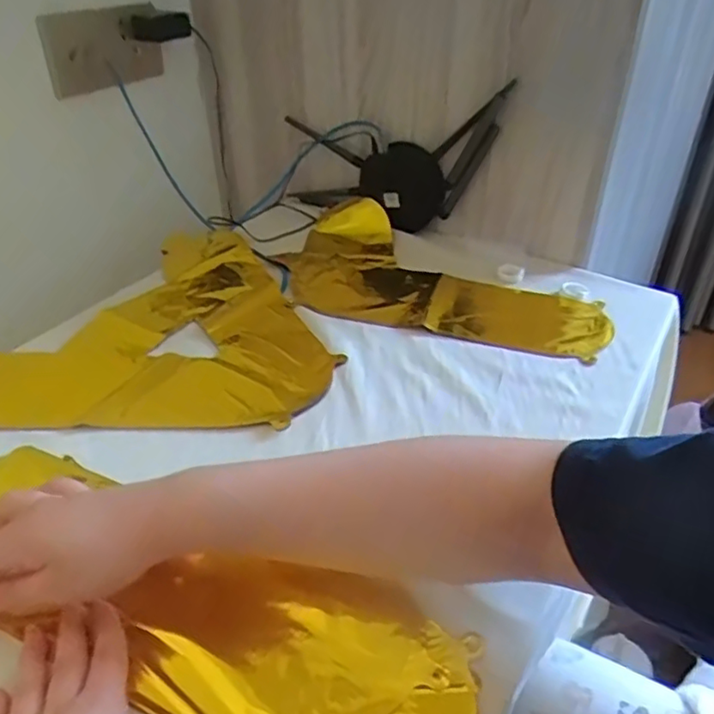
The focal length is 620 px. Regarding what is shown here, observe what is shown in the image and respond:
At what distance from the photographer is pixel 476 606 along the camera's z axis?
406mm

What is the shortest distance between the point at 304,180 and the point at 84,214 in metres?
0.308

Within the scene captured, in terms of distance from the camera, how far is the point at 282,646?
38.2 cm

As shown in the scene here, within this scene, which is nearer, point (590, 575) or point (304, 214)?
point (590, 575)

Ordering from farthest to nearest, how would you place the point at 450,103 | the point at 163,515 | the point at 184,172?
the point at 184,172
the point at 450,103
the point at 163,515

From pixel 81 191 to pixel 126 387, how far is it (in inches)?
13.18

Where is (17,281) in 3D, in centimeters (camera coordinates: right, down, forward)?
(-44.6, -9.9, 80.8)

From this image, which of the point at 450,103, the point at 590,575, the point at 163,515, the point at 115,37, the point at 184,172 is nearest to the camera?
the point at 590,575

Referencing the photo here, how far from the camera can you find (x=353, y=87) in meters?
0.799

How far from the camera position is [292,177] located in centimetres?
92.3

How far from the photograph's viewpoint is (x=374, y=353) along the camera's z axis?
2.037 feet

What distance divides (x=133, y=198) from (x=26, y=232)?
14.2 centimetres

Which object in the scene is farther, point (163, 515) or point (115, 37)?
point (115, 37)

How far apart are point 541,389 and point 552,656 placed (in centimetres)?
24.7

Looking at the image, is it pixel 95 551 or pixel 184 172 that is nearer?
pixel 95 551

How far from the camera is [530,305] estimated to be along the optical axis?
0.709 metres

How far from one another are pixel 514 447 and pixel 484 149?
47.7cm

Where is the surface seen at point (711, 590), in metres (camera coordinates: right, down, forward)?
(0.160, 0.105, 0.278)

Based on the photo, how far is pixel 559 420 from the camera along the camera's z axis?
0.538 m

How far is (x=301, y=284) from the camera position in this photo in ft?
2.406

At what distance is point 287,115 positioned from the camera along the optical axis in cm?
87.6

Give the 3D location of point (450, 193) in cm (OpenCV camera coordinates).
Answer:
(11.9, -20.8, 78.5)

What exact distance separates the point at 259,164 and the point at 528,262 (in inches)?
17.42
